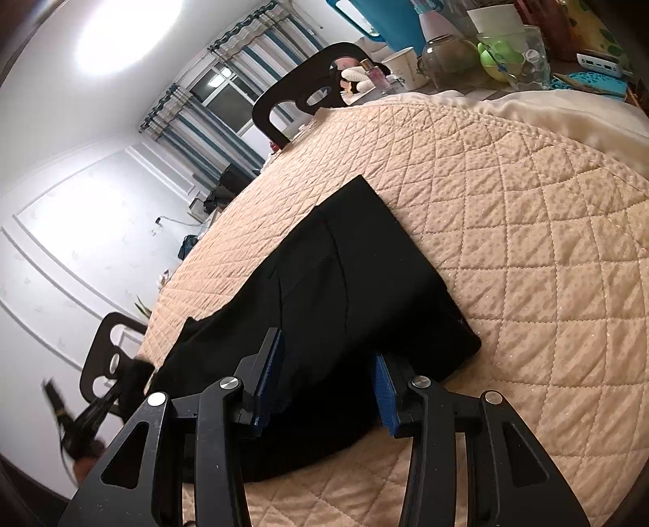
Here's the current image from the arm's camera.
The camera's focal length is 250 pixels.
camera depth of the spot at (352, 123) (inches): 15.0
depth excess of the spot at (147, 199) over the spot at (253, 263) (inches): 84.4
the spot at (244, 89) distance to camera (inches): 125.5
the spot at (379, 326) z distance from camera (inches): 4.3
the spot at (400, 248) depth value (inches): 5.2
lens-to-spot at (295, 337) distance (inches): 5.9
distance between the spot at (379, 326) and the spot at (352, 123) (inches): 15.6
